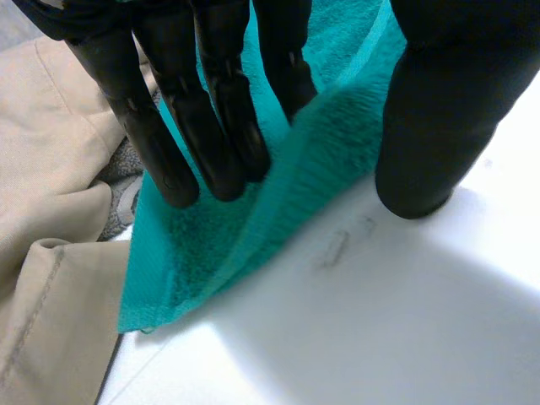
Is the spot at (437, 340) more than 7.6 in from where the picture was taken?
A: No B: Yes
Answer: A
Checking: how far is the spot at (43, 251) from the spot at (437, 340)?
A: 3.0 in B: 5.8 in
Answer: B
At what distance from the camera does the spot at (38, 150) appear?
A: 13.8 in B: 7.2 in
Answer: B
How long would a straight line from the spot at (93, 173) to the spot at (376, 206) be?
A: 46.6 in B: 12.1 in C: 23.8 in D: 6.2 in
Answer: D
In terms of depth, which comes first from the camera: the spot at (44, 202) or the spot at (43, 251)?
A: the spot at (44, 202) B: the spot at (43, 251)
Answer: B
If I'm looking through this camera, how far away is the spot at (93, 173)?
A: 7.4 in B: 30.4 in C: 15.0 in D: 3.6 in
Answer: A
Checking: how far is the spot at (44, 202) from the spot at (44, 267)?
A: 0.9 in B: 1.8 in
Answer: B
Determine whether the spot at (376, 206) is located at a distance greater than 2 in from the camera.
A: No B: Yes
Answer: B
